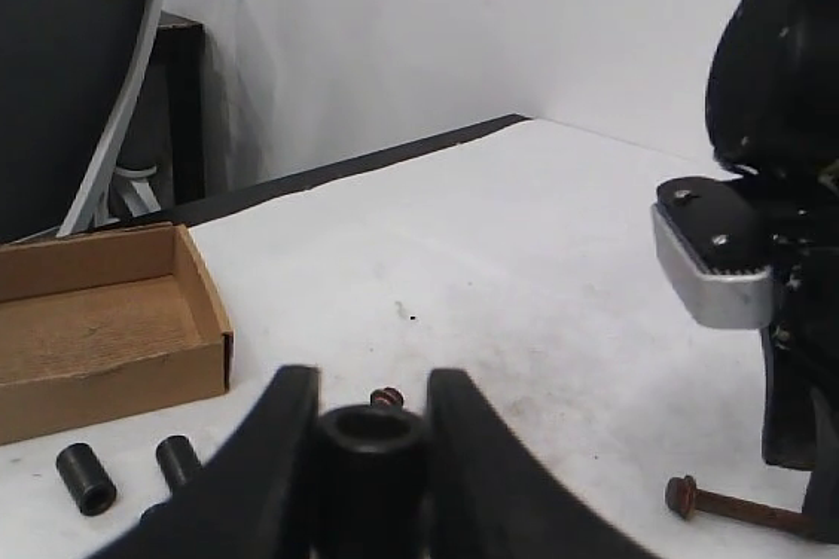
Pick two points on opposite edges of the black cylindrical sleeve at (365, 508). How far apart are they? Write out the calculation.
Physical span ≈ 1.5 cm
Edges: (315, 508), (424, 509)
Apparent span = √((424 − 315)² + (509 − 508)²) = 109 px
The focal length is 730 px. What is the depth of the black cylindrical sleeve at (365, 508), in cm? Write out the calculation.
Depth = focal length × physical span ÷ apparent span = 730 × 1.5 ÷ 109 = 10.0 cm
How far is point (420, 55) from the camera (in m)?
1.097
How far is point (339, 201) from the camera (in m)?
0.692
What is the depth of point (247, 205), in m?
0.674
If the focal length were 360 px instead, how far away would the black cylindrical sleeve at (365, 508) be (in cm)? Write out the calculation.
Depth = focal length × physical span ÷ apparent span = 360 × 1.5 ÷ 109 = 5.0 cm
